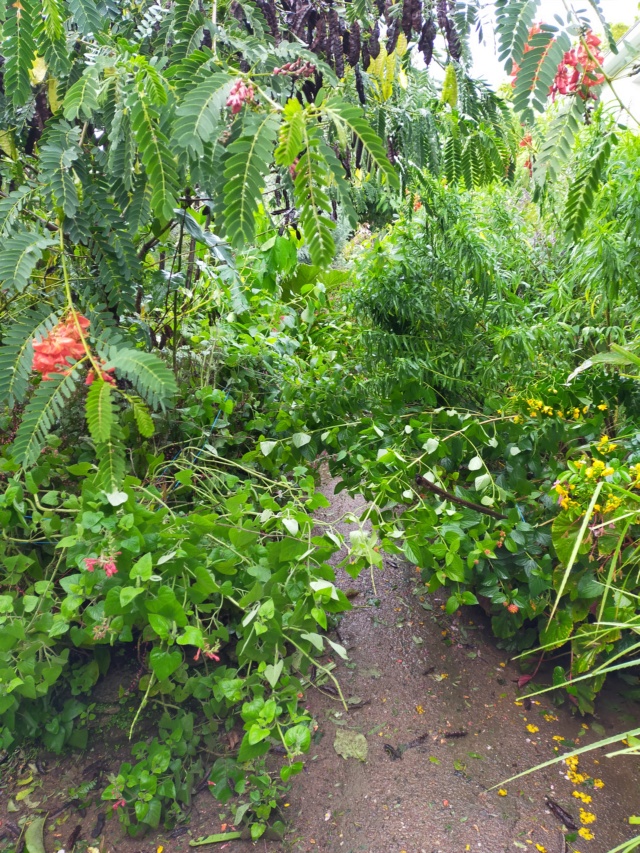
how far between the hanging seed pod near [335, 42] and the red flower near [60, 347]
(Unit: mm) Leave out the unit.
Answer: 663
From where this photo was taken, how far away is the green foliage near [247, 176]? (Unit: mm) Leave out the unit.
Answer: 733
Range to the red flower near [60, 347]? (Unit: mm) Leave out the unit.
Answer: 907
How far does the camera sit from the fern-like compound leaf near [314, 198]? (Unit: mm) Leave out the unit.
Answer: 713
